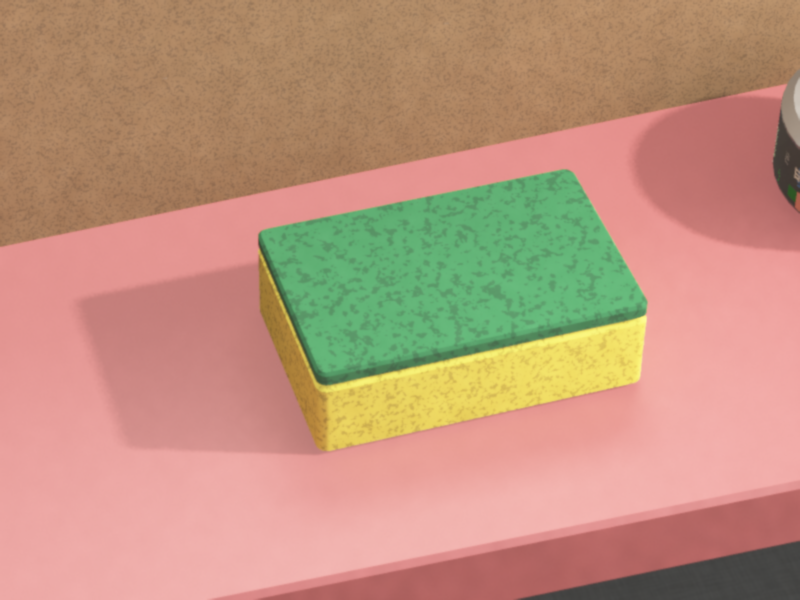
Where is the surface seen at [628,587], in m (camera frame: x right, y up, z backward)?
(0.168, -0.211, -1.922)

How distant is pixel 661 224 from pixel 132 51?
0.200 metres

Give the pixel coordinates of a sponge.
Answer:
[449,308]

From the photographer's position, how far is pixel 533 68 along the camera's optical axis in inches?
37.52

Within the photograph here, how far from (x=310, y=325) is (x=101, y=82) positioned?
0.119m

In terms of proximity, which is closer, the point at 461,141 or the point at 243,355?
the point at 243,355

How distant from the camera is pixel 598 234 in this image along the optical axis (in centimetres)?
88.0

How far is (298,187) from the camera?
95.2 centimetres

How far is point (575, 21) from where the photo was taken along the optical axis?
0.945 metres

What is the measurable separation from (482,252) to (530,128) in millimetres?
113

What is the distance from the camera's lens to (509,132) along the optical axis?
3.183 ft

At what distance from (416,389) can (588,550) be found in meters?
0.076

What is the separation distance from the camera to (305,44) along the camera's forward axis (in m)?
0.910

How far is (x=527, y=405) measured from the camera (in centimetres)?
86.9

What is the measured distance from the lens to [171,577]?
81.5cm

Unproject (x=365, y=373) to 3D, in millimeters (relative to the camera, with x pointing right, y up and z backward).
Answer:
(-11, -23, -834)

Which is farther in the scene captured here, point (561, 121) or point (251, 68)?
point (561, 121)

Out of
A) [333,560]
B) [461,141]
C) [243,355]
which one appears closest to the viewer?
[333,560]
